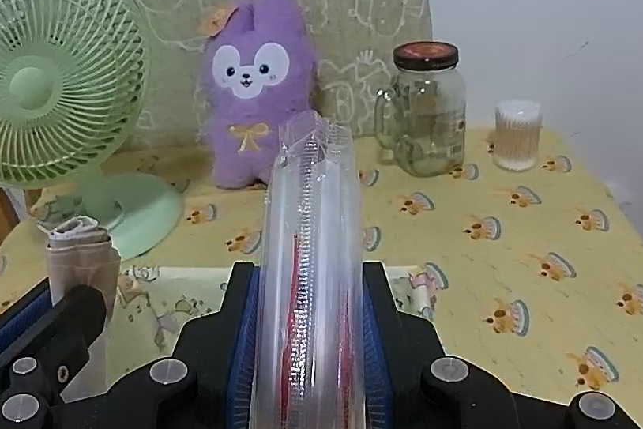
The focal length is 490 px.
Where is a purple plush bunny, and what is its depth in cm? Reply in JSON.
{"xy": [259, 65], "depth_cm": 53.1}
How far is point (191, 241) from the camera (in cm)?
49.1
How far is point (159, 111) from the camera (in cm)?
64.8
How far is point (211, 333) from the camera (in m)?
0.089
